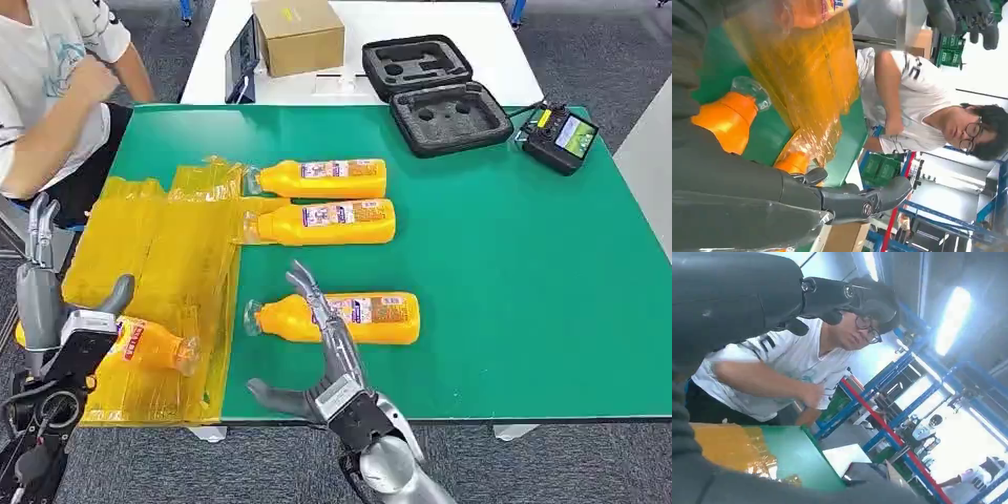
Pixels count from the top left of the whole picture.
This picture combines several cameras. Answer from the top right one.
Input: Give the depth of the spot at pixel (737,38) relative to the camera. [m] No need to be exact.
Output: 0.34 m
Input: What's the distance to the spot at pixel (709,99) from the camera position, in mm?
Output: 326 mm
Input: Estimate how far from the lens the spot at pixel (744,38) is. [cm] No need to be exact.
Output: 35 cm
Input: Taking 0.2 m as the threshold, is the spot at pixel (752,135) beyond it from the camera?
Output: yes
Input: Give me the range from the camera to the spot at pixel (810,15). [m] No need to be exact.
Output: 0.46 m
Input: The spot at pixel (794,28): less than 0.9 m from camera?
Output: yes
